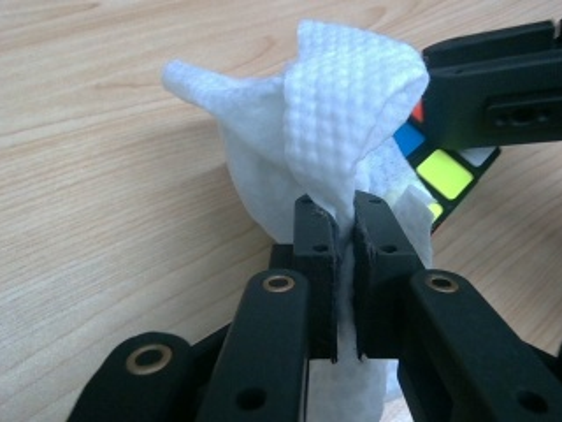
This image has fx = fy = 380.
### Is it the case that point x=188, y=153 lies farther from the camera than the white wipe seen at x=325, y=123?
yes

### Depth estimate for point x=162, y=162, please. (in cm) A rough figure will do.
approx. 17 centimetres

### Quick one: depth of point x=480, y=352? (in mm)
approx. 51 millimetres

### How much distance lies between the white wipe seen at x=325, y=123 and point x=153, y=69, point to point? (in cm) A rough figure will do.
approx. 14 centimetres

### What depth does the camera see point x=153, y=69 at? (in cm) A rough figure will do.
approx. 19 centimetres

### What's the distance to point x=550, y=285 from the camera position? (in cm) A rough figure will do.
approx. 17 centimetres

